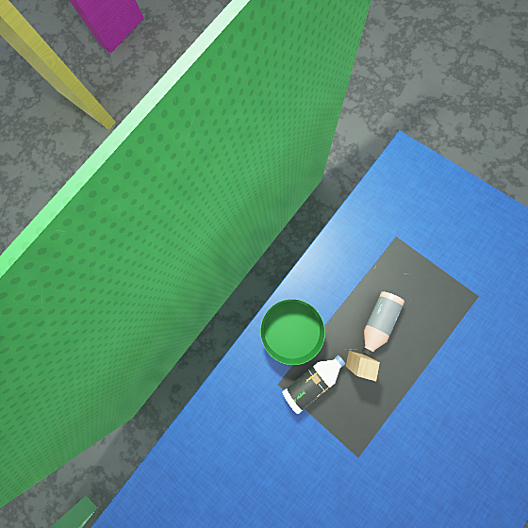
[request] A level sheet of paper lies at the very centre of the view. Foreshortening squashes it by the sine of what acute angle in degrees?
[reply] Approx. 79°.
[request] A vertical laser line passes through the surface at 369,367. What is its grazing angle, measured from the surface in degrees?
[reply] Approx. 90°.
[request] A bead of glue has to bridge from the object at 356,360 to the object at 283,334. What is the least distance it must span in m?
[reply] Approx. 0.087 m.
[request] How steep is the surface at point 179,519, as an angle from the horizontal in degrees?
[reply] Approx. 0°.
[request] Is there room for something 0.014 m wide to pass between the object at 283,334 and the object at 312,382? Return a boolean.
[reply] True
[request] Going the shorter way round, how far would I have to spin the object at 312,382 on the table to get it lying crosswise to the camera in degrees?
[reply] Approx. 38°.
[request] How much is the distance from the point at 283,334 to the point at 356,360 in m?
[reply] Approx. 0.215 m.
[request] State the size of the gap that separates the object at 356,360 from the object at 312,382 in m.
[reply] Approx. 0.009 m.
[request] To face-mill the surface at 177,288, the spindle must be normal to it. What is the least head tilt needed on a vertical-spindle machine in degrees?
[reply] Approx. 90°.
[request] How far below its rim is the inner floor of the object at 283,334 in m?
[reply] Approx. 0.084 m.
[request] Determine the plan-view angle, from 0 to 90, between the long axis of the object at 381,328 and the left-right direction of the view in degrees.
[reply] Approx. 63°.
